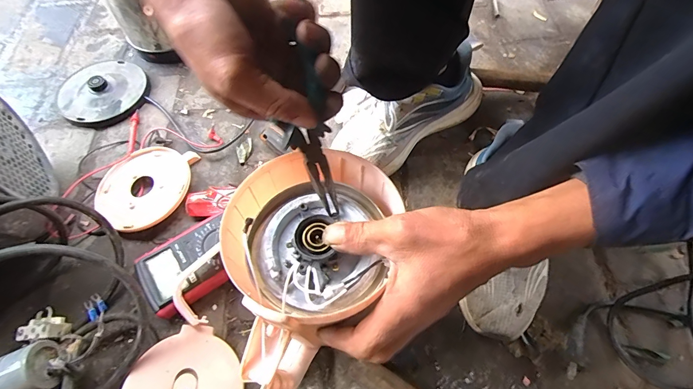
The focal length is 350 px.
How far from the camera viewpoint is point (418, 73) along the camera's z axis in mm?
395

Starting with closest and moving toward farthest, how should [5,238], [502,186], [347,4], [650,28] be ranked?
[650,28]
[502,186]
[5,238]
[347,4]

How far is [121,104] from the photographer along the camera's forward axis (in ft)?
2.02

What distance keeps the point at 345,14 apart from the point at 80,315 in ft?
2.34

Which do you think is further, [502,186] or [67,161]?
[67,161]

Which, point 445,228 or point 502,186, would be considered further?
point 502,186

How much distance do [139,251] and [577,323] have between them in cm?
59.8

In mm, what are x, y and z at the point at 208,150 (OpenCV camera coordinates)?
(-225, -71, 565)

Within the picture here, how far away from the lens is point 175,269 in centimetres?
61.4

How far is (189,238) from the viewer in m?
0.46

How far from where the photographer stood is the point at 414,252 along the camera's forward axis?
235mm

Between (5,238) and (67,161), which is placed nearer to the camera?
(5,238)

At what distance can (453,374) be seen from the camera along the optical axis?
416mm

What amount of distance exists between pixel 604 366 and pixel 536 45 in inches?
22.95

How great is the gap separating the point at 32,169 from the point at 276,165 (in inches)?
16.24

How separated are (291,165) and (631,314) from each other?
48.0 cm

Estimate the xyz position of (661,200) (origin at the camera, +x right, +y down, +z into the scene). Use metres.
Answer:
(0.190, 0.004, 0.209)

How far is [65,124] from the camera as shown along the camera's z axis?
60.9cm

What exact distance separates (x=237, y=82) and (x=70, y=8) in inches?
34.32

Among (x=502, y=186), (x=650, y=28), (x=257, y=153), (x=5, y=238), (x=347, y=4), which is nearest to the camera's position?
(x=650, y=28)

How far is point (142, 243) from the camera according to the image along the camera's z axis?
498 mm

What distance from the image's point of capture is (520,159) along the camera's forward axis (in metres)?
0.28

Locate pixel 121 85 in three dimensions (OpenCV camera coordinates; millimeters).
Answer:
(-412, -201, 635)
